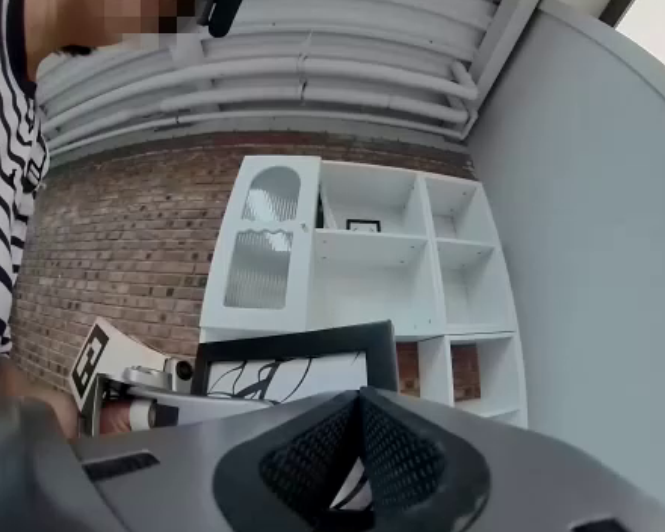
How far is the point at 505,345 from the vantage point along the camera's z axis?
63.0 cm

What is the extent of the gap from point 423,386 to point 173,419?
0.80 m

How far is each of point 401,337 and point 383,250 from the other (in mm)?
326

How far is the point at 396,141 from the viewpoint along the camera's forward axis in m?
1.40

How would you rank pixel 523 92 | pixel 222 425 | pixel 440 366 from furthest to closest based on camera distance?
pixel 523 92 > pixel 440 366 > pixel 222 425

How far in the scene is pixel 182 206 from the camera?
1128mm

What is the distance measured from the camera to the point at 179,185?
119.0 centimetres

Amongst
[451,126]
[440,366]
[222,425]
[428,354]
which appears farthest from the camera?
[451,126]

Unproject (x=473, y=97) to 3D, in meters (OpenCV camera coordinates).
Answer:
(0.784, -0.989, 0.997)

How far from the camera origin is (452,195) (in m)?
0.92

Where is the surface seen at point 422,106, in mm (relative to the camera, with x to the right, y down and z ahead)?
(498, -935, 1111)

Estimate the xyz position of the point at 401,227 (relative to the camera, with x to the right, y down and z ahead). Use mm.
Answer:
(315, -180, 1013)

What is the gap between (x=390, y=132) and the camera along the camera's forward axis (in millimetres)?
1431

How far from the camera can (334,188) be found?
3.148 ft

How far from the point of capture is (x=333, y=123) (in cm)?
143.5

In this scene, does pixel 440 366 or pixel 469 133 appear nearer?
pixel 440 366

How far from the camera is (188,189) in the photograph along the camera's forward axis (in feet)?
3.85

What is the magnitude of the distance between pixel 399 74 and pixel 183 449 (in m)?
1.45

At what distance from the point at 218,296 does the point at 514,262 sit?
1322mm

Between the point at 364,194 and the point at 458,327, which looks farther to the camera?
the point at 364,194

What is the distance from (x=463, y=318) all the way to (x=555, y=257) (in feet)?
1.64

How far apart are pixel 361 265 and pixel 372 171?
38.4 centimetres

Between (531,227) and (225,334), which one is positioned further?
(531,227)
